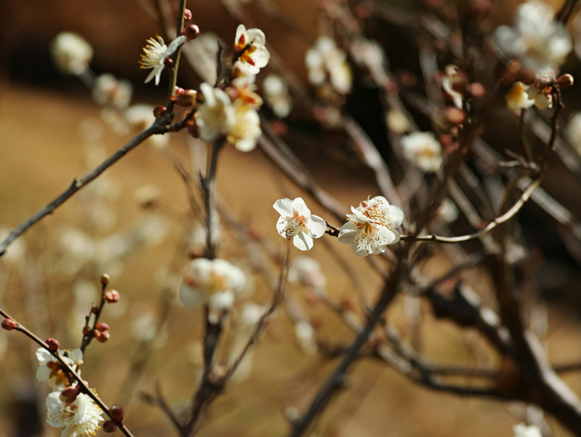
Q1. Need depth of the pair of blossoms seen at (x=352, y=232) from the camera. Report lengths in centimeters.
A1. 21.9 centimeters

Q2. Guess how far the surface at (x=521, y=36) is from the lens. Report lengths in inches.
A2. 11.0 inches

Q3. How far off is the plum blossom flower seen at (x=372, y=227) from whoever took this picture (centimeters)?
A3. 22.0 centimeters

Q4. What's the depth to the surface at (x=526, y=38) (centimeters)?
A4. 27.8 centimeters

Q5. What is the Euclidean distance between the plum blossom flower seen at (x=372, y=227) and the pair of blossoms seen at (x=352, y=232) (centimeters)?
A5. 0.8 centimeters

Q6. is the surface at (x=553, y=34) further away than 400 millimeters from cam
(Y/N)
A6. N

